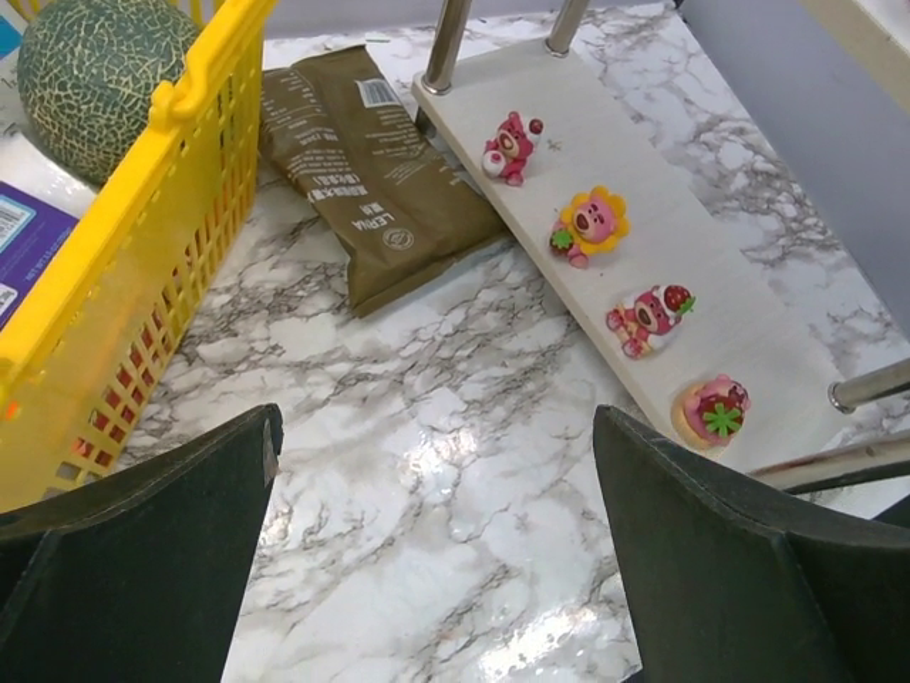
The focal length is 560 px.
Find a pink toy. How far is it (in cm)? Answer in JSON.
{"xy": [506, 152], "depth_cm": 49.0}
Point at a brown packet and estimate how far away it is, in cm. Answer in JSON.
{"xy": [339, 134], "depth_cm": 51.4}
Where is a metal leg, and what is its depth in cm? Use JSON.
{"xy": [573, 22], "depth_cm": 57.1}
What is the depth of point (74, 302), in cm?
22.7
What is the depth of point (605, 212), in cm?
46.1
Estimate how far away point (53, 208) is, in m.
0.310
